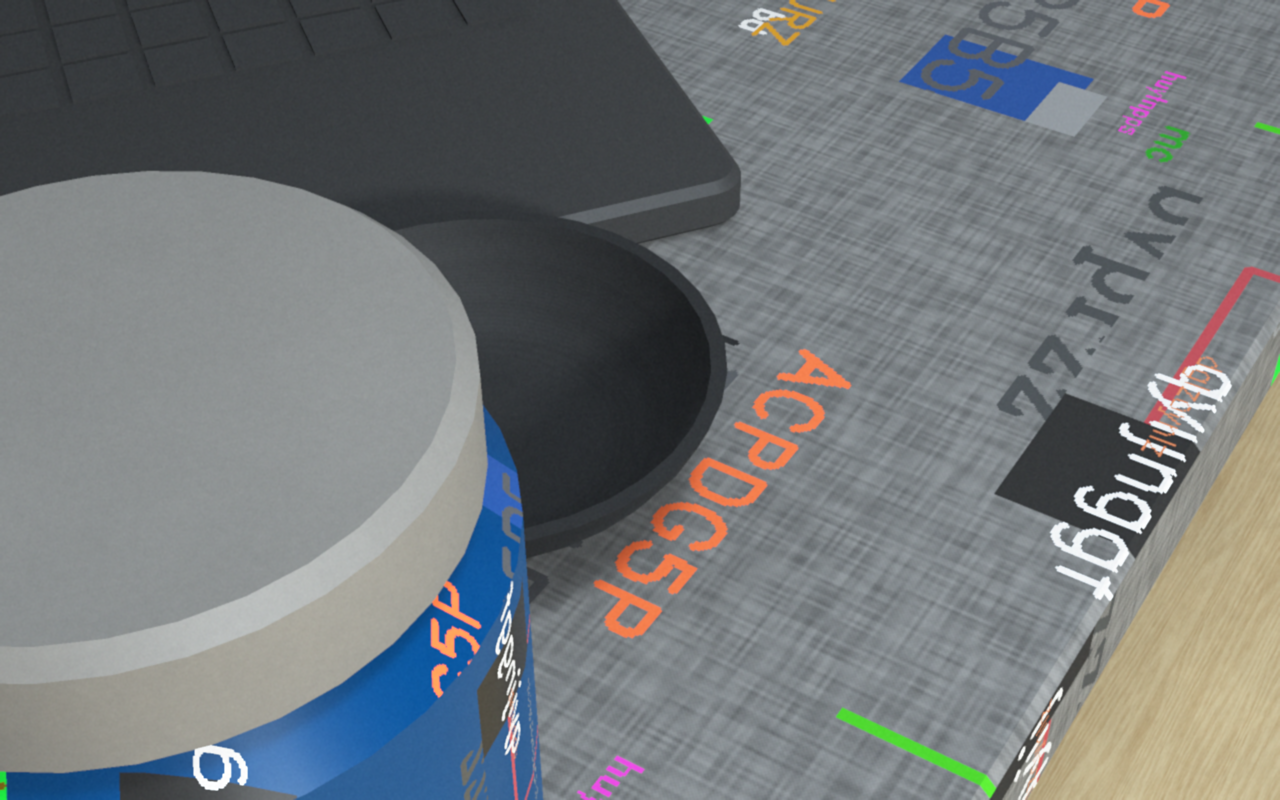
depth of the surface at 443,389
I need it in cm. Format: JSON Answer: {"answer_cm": 16.8}
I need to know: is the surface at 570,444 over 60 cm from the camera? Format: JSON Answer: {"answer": false}
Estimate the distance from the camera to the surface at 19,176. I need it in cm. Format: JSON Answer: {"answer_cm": 41.8}
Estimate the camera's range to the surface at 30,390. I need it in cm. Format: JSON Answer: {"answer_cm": 16.9}
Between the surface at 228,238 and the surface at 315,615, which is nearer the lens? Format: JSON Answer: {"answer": "surface at 315,615"}
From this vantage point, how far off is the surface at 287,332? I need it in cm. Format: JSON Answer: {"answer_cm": 17.4}
